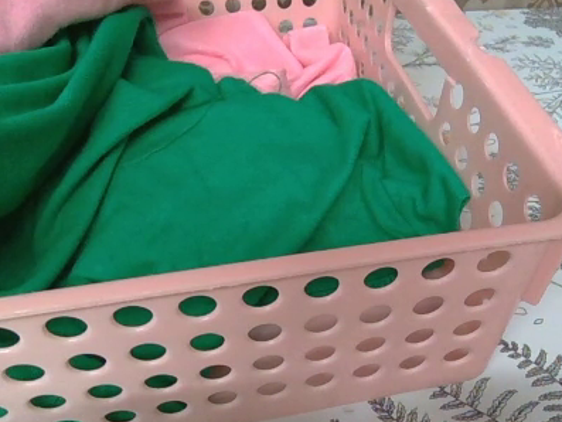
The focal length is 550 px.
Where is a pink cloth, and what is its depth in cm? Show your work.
Position in the image: (238, 44)
Edges: (168, 31), (355, 71)
Apparent span = √((355 - 168)² + (71 - 31)²) = 191 px
True span ≈ 10.3 cm
Distance from the camera = focal length × true span / apparent span = 550 × 10.3 / 191 = 29.7 cm
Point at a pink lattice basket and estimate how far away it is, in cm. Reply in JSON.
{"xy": [299, 353], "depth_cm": 15.3}
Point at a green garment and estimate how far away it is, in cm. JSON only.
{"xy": [81, 160], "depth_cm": 20.5}
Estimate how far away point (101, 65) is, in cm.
21.5
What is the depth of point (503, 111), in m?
0.16
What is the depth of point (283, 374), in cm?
16.0
